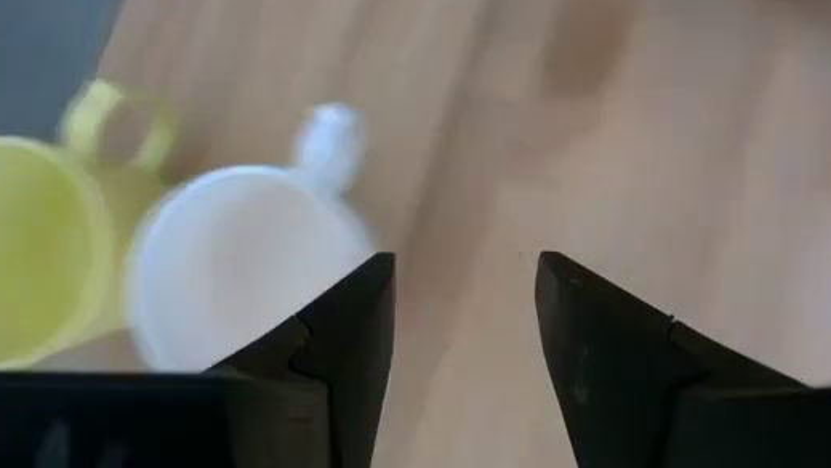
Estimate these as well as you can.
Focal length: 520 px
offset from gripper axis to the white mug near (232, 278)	3.1 inches left, 1.6 inches down
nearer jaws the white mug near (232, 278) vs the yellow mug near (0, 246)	white mug
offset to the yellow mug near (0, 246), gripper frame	7.0 inches left, 1.5 inches down, 3.5 inches forward
